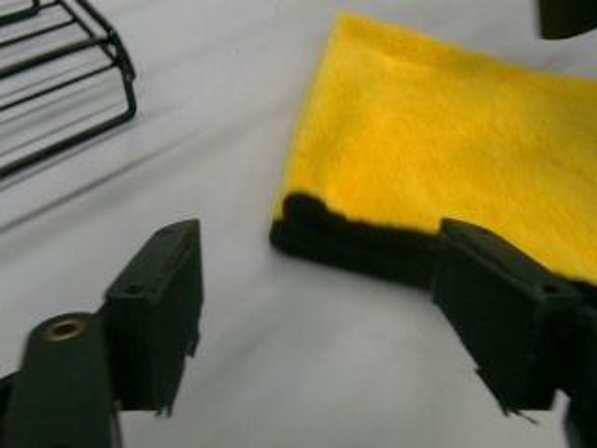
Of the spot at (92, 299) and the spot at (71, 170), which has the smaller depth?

spot at (92, 299)

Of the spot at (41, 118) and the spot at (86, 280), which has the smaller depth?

spot at (86, 280)

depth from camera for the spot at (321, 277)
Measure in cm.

16.5

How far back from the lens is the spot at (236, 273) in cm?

16.0

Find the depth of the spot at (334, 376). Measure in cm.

14.5

